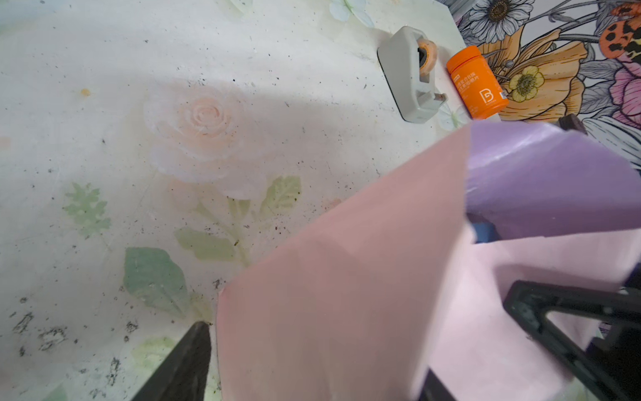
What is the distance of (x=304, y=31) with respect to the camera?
1.119ft

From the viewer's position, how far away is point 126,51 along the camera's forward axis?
210mm

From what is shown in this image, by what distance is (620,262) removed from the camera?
153 millimetres

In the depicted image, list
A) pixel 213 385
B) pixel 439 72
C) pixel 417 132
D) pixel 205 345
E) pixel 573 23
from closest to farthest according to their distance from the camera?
1. pixel 205 345
2. pixel 213 385
3. pixel 417 132
4. pixel 439 72
5. pixel 573 23

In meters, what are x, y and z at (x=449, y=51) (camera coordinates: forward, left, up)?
(0.555, -0.248, 0.273)

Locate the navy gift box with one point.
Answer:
(485, 232)

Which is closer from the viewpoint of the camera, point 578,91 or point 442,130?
point 442,130

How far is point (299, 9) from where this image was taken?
0.350 m

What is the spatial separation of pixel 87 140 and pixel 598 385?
0.303 m

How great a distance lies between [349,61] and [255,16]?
0.134m

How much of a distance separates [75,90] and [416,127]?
1.264 feet

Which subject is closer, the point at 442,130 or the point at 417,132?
the point at 417,132

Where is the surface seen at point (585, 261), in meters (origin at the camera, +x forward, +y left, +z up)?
(0.155, -0.129, -0.027)

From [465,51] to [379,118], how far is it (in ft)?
0.794

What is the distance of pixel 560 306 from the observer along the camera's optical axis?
14.4cm

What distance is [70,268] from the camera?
0.156 meters

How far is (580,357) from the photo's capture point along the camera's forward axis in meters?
0.141

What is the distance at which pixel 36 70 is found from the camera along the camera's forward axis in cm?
17.2
